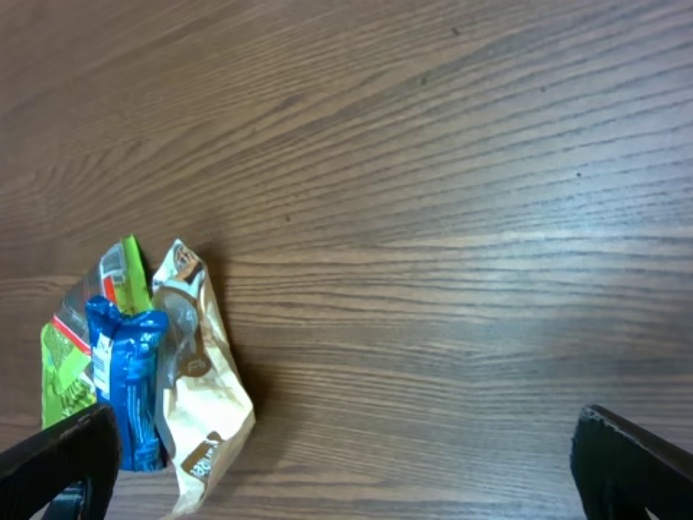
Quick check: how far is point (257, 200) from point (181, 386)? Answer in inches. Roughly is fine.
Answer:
Estimated: 6 in.
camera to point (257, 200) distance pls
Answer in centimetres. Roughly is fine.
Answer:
Depth: 38 cm.
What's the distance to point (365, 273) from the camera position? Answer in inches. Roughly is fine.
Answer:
I'd estimate 13 in.
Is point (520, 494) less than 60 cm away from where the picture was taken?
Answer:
Yes
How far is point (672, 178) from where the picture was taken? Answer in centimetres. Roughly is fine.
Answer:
Looks like 25 cm.
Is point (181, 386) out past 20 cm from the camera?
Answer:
Yes
